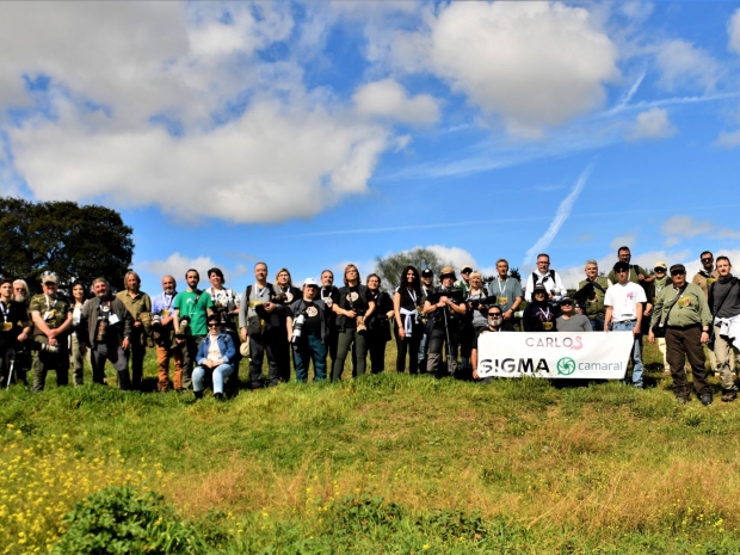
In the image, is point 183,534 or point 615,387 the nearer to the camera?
point 183,534

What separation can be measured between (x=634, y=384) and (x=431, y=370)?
360 centimetres

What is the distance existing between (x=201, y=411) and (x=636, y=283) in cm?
826

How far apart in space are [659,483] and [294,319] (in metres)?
6.68

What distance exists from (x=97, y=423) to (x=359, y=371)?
443 cm

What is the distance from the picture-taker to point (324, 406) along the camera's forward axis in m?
9.80

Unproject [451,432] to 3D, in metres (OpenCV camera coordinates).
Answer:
(1.17, 2.23, 8.95)

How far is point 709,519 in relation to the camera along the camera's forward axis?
19.4 ft

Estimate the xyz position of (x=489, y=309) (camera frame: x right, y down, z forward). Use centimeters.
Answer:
(223, 60, 1158)

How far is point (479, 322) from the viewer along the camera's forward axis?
11685 mm

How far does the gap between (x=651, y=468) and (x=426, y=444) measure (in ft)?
9.24

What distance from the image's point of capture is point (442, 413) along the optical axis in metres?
9.56

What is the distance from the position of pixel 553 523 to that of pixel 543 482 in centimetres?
138

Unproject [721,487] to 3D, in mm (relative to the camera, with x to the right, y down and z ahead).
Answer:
(3622, 2166, 6459)

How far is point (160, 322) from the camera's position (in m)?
11.4

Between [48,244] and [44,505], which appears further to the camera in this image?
[48,244]

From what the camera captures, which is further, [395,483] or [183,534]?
[395,483]

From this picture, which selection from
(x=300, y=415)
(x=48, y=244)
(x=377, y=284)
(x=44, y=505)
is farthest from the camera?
(x=48, y=244)

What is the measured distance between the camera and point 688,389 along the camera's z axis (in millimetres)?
10565

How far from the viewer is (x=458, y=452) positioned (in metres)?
8.30

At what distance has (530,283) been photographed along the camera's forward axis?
11.9 metres

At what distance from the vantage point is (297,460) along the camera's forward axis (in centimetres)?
795

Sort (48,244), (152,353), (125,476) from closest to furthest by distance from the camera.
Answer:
(125,476) < (152,353) < (48,244)
